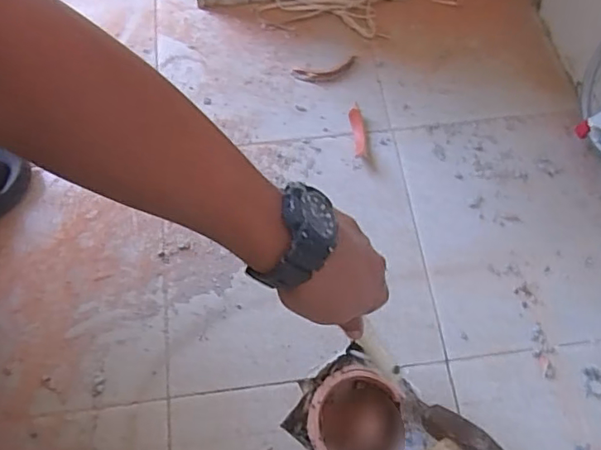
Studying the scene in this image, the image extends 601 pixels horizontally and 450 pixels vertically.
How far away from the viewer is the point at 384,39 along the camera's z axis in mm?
765

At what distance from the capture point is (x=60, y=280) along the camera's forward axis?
60.2 centimetres

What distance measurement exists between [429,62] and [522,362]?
43.0 centimetres

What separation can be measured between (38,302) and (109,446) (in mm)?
181

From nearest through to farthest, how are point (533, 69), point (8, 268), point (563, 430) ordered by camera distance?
point (563, 430), point (8, 268), point (533, 69)

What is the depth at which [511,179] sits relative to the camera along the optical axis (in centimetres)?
67.2

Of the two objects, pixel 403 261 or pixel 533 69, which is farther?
pixel 533 69

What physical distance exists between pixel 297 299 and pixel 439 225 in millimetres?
313

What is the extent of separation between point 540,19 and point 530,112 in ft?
0.631

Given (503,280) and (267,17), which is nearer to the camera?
(503,280)

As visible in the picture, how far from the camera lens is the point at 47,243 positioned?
0.623 meters

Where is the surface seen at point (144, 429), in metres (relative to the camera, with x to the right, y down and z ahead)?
(-0.161, 0.211, 0.539)

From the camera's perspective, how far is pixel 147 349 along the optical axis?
1.875 ft

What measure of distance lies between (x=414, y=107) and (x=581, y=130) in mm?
212

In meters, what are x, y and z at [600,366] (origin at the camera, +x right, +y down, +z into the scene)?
(0.330, 0.156, 0.576)

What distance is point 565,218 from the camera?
646 mm

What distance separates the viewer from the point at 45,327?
57.8cm

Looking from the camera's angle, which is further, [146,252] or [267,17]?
[267,17]

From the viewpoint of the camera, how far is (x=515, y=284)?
61.0 cm

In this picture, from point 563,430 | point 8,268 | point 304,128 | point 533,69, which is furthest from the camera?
point 533,69

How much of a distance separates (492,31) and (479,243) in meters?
0.359

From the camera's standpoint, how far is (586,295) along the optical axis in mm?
610

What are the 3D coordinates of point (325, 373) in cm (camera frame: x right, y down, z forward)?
(2.8, 16.2, 57.2)
